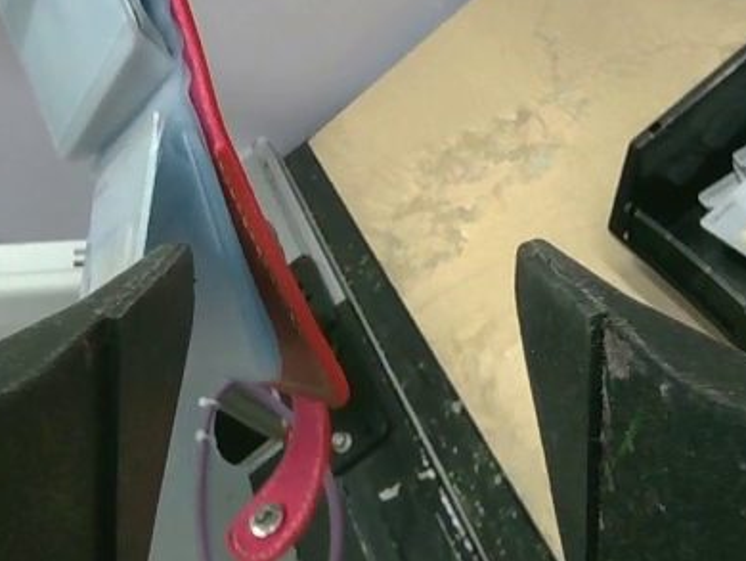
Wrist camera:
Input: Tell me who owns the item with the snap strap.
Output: Can't tell from the photo.
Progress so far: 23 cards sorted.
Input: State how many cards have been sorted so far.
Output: So far, 23 cards have been sorted.
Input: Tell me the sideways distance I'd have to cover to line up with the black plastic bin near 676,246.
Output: right 17.9 cm
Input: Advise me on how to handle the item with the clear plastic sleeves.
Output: Grip it gently by its edge so the sleeves don't bend or tear.
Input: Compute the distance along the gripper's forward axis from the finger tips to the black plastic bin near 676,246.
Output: 15.1 cm
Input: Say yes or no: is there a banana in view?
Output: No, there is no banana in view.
